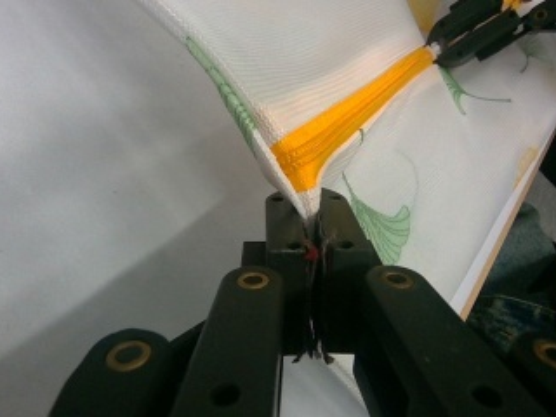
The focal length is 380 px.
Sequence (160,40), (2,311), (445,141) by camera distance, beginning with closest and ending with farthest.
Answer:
(2,311), (160,40), (445,141)

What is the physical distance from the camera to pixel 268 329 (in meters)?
0.059

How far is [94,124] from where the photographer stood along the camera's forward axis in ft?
0.374

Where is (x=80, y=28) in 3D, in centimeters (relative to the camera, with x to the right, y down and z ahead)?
(-6.5, -5.9, 12.2)

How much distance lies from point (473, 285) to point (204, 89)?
14.4cm

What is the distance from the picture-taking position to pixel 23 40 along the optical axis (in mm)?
112

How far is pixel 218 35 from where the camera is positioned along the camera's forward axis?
0.135m

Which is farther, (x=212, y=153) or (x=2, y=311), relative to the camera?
(x=212, y=153)

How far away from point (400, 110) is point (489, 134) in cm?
7.3

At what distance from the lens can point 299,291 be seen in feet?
0.261

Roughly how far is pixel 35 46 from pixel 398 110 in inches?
6.07

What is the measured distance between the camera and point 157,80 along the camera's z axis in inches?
5.07

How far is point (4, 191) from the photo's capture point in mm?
96

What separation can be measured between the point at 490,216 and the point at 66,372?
19.7 centimetres

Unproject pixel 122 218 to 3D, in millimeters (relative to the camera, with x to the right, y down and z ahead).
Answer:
(-45, 3, 108)

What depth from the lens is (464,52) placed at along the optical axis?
20.9 centimetres

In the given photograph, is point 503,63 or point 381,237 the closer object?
point 381,237
